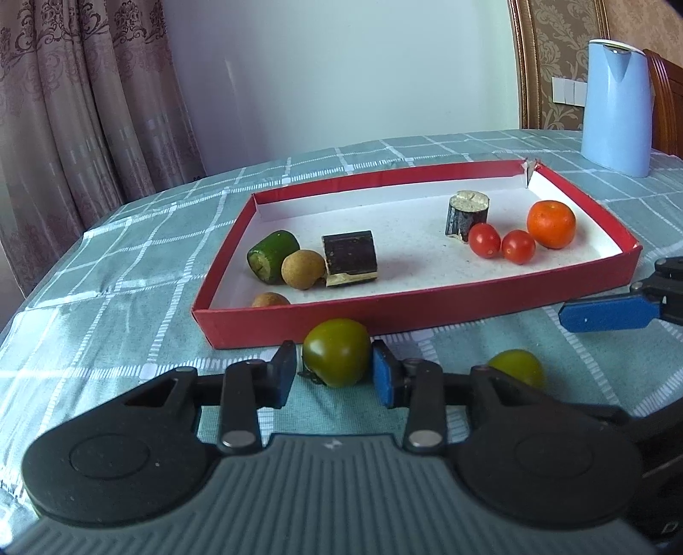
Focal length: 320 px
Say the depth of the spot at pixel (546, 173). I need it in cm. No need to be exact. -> 28 cm
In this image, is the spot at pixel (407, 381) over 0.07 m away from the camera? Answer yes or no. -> yes
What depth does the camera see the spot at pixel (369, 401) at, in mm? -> 148 mm
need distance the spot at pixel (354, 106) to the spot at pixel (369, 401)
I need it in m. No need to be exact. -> 1.07 m
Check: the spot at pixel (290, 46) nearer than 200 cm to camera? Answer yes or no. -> yes
